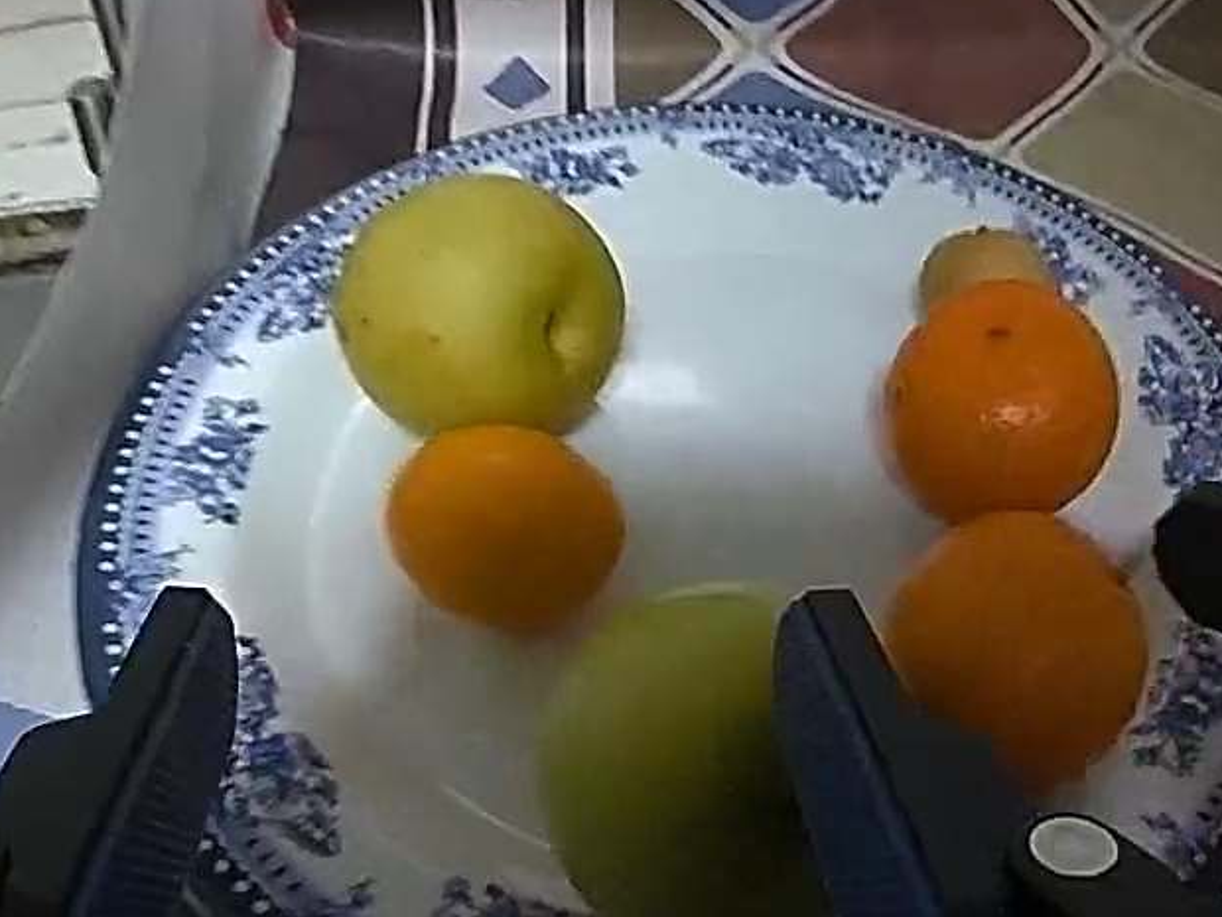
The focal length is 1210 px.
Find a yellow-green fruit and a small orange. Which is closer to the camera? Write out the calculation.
Yellow-green fruit: at (479, 306), depth: about 19.6 cm
Small orange: at (501, 519), depth: about 17.6 cm
Comparison: 17.6 < 19.6
Answer: small orange
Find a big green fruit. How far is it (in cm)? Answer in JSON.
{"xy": [667, 795], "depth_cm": 12.7}
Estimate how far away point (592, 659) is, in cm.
13.9
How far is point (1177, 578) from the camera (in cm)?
12.8
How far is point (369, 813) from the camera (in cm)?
16.2
